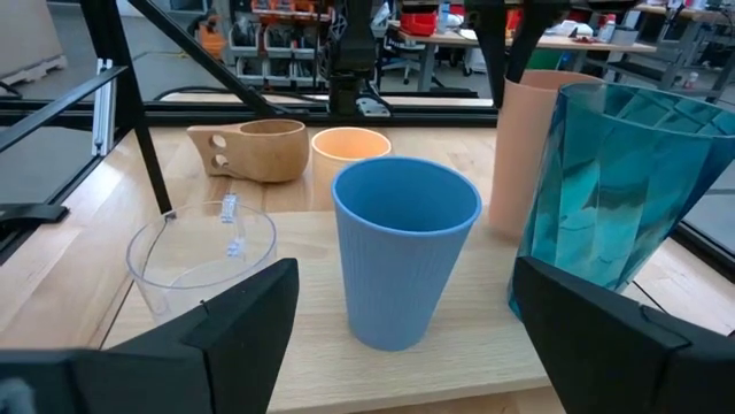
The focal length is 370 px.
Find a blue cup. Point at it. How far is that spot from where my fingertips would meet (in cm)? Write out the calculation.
Where the fingertips would meet: pixel (406, 271), depth ≈ 10.9 cm
Blue cup: pixel (407, 202), depth ≈ 24.9 cm
Ahead = object depth − fingertip depth = 24.9 − 10.9 = 14.0 cm
Right of the fingertips ≈ 1.4 cm
Down from the fingertips ≈ -2.2 cm
Distance = √(ahead² + right² + down²) = √(14.0² + 1.4² + (-2.2)²) = 14.2 cm
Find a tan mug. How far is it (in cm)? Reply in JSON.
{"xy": [256, 151], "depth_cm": 45.8}
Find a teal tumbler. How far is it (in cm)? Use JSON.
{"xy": [639, 151], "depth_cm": 17.2}
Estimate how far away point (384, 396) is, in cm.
21.7
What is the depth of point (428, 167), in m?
0.237
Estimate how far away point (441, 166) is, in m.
0.233
